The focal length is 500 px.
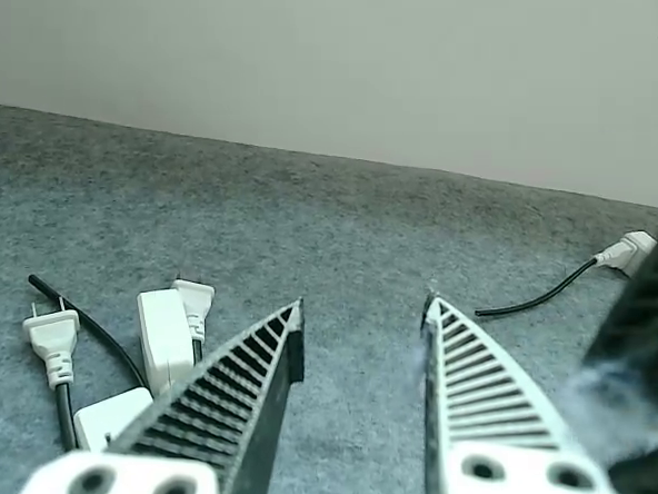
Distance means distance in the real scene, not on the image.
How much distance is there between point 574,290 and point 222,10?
0.33 m

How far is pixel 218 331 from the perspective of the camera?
26.5 centimetres

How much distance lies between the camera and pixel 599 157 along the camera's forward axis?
0.49 metres

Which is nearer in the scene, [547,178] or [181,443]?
[181,443]

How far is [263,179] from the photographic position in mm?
399

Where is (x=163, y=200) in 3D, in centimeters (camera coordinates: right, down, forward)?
(-11.4, -3.2, 34.9)

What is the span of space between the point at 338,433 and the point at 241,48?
305 millimetres

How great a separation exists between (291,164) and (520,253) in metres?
0.20

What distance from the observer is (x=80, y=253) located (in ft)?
0.95

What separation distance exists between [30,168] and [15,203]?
43 mm

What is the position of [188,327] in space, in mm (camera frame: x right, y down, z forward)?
(-65, 37, 234)

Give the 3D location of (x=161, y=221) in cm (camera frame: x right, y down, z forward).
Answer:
(-10.9, -1.6, 32.9)

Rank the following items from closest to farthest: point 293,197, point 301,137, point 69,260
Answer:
point 69,260
point 293,197
point 301,137

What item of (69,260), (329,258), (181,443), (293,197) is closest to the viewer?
(181,443)

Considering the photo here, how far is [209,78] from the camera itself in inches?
16.28

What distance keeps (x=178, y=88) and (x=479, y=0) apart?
250 mm

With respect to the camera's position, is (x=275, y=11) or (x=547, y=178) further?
(x=547, y=178)

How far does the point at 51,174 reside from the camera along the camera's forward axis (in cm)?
34.5

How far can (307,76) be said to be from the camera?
1.370ft

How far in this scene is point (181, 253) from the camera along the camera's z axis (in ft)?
1.01

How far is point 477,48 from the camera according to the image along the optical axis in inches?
16.21

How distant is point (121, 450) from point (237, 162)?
0.35 meters

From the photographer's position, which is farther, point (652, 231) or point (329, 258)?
point (652, 231)
